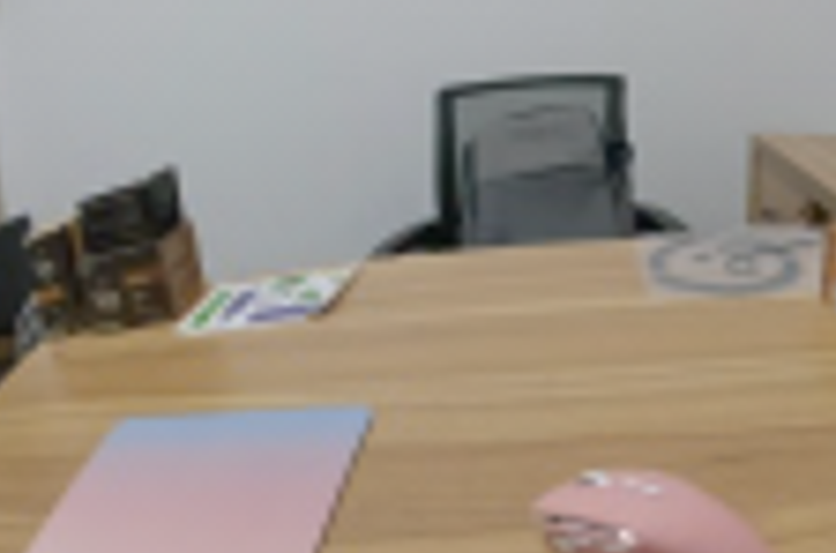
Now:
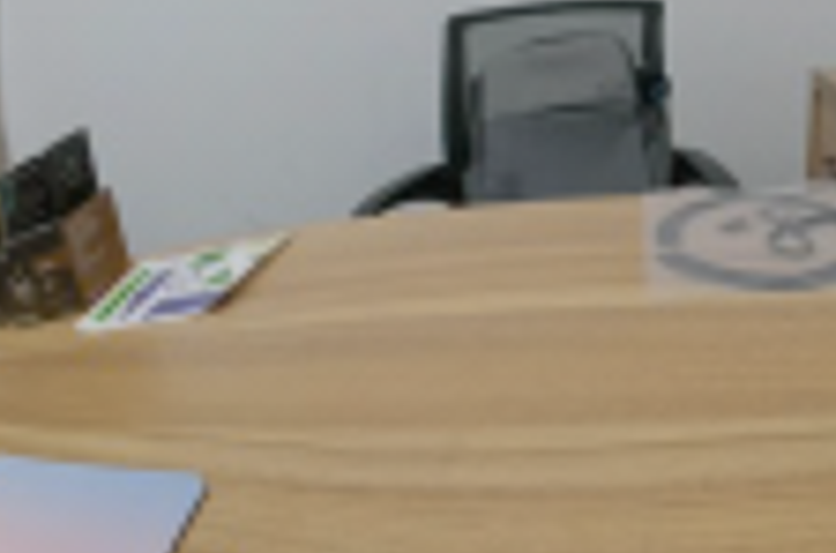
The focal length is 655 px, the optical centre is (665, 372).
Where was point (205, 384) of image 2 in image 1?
[337, 360]
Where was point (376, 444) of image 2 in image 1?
[494, 382]
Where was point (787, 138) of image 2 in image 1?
[730, 194]
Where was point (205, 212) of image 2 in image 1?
hidden
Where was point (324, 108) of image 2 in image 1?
[314, 167]
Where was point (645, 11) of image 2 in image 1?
[610, 85]
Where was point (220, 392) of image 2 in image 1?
[354, 363]
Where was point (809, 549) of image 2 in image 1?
[767, 414]
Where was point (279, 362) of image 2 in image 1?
[396, 344]
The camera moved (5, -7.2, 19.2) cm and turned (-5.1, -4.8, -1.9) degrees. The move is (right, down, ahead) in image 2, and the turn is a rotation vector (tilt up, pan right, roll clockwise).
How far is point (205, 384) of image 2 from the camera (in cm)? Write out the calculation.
Match in image 1: (337, 360)
Lens distortion: too large to triangulate
Estimated depth ≈ 32.5 cm
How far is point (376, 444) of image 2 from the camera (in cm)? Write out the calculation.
Match in image 1: (494, 382)
Lens distortion: too large to triangulate
Estimated depth ≈ 28.3 cm
